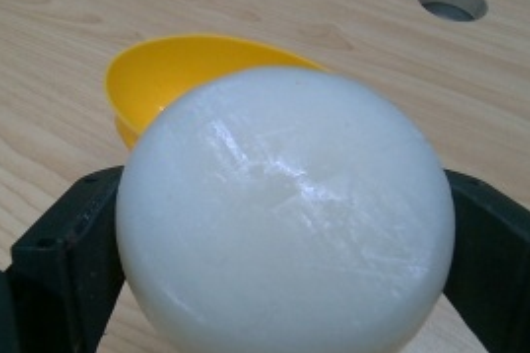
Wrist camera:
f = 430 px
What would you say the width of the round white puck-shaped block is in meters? 0.059 meters
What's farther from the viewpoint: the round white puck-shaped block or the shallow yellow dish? the shallow yellow dish
